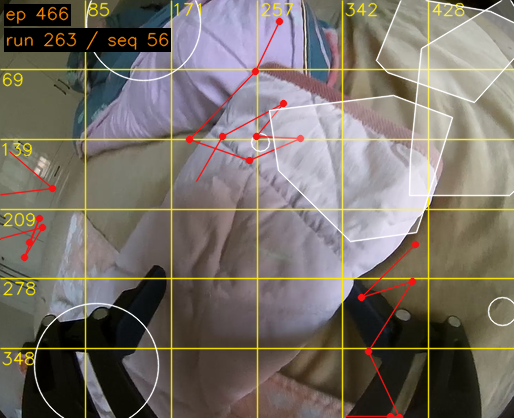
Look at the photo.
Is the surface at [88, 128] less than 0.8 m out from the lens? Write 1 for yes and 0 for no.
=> 1
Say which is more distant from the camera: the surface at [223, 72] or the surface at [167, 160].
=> the surface at [167, 160]
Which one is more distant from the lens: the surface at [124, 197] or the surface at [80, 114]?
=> the surface at [80, 114]
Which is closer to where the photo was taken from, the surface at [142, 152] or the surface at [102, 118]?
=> the surface at [142, 152]
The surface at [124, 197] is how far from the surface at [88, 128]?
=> 0.405 m
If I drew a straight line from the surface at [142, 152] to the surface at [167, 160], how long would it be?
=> 0.093 m
